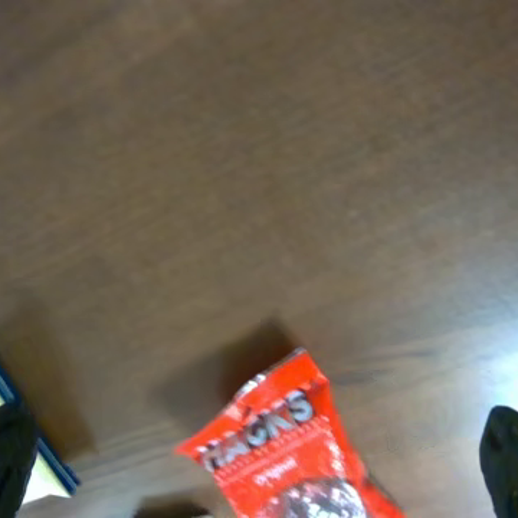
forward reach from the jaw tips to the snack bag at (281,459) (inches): 6
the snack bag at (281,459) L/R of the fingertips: right
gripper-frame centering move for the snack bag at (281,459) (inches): right: 1, then down: 7
